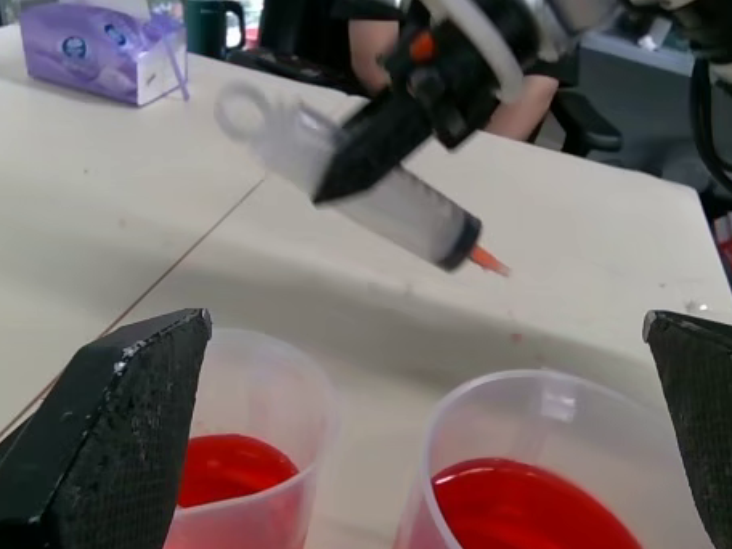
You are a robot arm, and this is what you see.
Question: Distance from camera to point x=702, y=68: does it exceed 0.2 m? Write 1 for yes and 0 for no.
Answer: 1

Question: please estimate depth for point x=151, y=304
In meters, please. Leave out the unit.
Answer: 0.363

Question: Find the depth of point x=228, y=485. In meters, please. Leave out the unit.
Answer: 0.231

